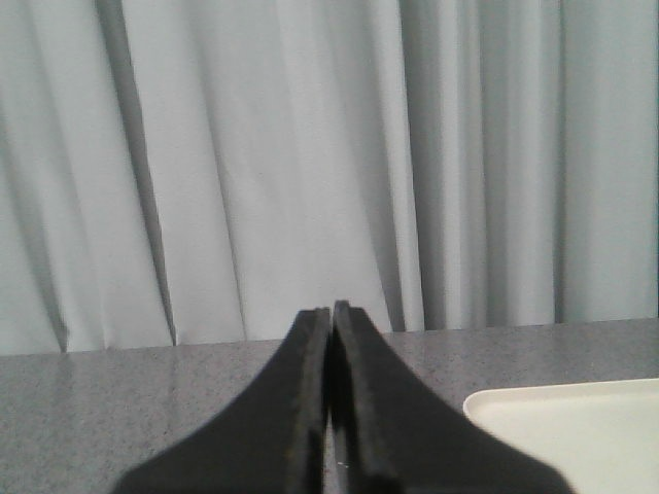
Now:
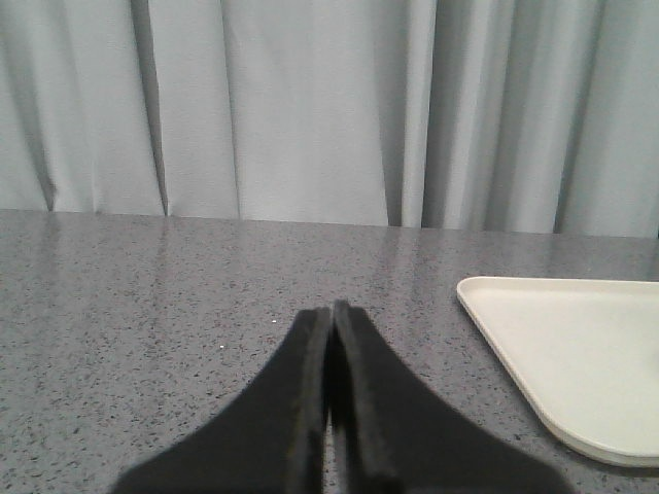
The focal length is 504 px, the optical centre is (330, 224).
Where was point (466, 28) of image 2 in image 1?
[442, 141]
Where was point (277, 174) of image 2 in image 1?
[279, 292]
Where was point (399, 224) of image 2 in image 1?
[402, 330]
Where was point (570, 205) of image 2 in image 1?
[568, 291]
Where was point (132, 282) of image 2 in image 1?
[145, 432]
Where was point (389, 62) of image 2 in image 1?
[374, 178]
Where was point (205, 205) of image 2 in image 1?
[212, 330]
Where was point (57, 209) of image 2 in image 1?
[70, 350]
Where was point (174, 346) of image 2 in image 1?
out of view
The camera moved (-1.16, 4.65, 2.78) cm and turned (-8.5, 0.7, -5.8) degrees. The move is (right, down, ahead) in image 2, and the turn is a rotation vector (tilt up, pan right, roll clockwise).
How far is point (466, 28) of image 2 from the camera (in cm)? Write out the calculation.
Match in image 1: (442, 141)
Lens distortion: small
Corrected for the turn = (442, 141) rotated by (8.5, -0.7, 5.8) degrees = (451, 74)
Shift in y = 74 − 28 = 46 px
Pixels from centre = 74 − 224 = -150 px
Depth = (focal length × move down − pixels from centre × move ahead) / shift = (504 × 4.65 − (-150) × 2.78) / 46 = (2343.6 − (-417)) / 46 = 2760.6 / 46 = 60.0 cm
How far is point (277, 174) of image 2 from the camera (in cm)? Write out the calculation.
Match in image 1: (279, 292)
Lens distortion: small
Corrected for the turn = (279, 292) rotated by (8.5, -0.7, 5.8) degrees = (270, 211)
Shift in y = 211 − 174 = 37 px
Pixels from centre = 211 − 224 = -13 px
Depth = (focal length × move down − pixels from centre × move ahead) / shift = (504 × 4.65 − (-13) × 2.78) / 37 = (2343.6 − (-36.14)) / 37 = 2379.74 / 37 = 64.3 cm
